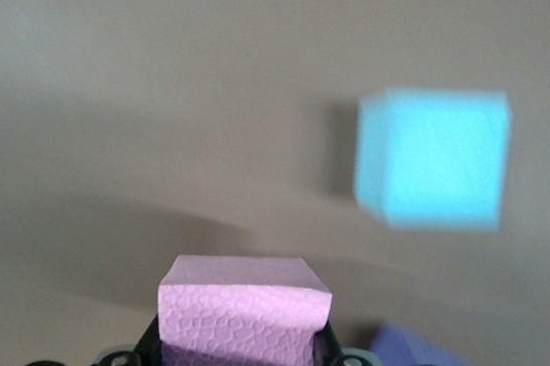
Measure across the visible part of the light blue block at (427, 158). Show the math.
Real size ≈ 8.1 cm
Edge pixels: (356, 156), (506, 162)
Apparent size = √((506 - 356)² + (162 - 156)²) = 150 px
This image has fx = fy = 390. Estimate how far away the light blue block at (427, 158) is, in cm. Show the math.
Depth = focal length · real size / apparent size = 390 · 8.1 / 150 = 21.1 cm
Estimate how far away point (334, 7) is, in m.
0.238
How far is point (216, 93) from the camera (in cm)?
24.3
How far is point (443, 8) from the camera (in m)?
0.241
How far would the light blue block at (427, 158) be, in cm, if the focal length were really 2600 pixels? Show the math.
Depth = focal length · real size / apparent size = 2600 · 8.1 / 150 = 140.4 cm
